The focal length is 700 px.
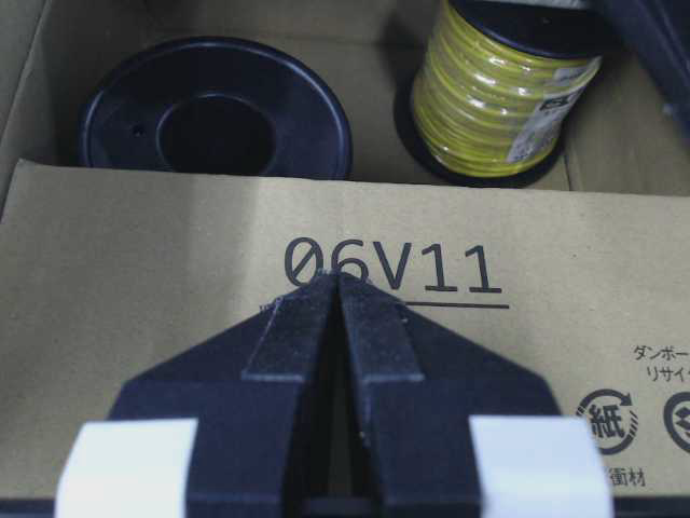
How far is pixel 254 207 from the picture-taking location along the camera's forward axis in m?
0.19

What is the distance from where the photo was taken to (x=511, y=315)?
17.8cm

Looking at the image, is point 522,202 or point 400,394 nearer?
point 400,394

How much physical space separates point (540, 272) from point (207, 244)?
0.09 meters

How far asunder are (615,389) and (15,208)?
15.9 cm

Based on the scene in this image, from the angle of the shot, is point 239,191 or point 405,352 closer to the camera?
point 405,352

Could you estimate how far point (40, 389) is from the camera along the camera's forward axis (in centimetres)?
16.2

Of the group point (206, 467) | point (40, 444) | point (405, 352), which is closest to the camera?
point (206, 467)

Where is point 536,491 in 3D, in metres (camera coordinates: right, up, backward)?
(0.022, -0.025, -0.079)

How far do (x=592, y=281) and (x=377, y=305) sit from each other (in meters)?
0.08

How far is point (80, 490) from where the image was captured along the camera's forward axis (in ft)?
0.25

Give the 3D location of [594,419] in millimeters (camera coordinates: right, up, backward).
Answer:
(60, -36, -166)

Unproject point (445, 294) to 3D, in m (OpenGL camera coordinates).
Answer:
(0.027, -0.006, -0.180)

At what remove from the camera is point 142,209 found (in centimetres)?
18.7

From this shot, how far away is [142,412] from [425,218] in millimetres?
117

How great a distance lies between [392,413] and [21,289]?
4.75 inches

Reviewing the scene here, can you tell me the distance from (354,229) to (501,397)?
0.10 m

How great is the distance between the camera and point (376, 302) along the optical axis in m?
0.14

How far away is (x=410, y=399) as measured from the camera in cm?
9.1

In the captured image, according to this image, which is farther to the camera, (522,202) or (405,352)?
(522,202)

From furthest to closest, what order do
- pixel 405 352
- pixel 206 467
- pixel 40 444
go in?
pixel 40 444 → pixel 405 352 → pixel 206 467

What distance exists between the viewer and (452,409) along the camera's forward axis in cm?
8.7

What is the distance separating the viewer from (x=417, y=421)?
0.09 m
